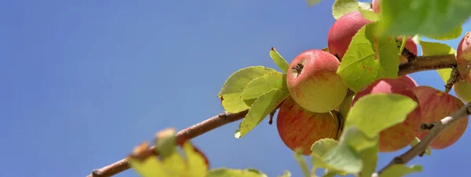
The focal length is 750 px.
Measured across, the ripe apple located at <399, 129> comes to six centimetres.
The z-distance from the camera to the ripe apple located at <399, 129> is sixty-two centimetres.
